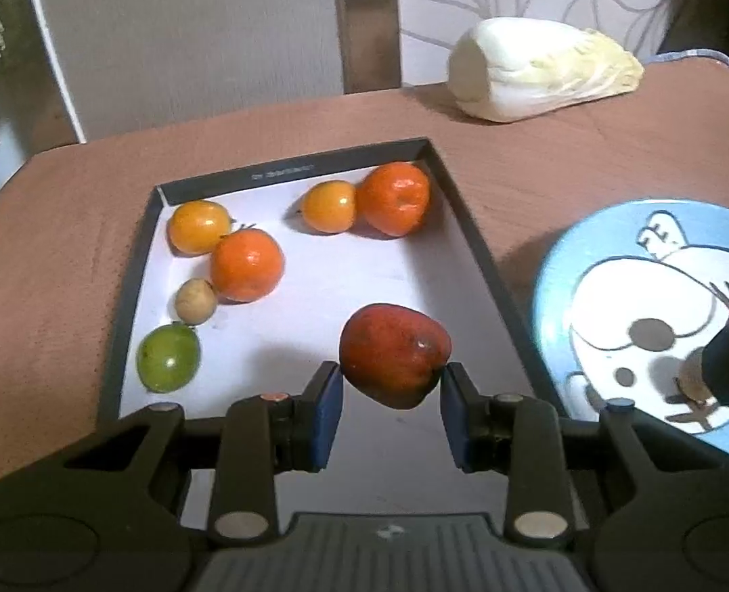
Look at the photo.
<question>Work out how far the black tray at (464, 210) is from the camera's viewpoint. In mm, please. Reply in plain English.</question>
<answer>The z-distance from the camera to the black tray at (464, 210) is 247 mm.</answer>
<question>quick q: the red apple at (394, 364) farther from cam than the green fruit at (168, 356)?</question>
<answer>Nope.</answer>
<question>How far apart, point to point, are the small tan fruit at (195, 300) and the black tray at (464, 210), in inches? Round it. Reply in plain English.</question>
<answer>Measured point to point, the small tan fruit at (195, 300) and the black tray at (464, 210) are 6 in apart.</answer>
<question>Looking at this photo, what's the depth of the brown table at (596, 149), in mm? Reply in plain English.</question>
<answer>The range from the camera to the brown table at (596, 149) is 349 mm.</answer>
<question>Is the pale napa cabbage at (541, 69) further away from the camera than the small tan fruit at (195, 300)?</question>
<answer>Yep.</answer>
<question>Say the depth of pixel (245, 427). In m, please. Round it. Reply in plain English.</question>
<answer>The depth of pixel (245, 427) is 0.09 m.</answer>
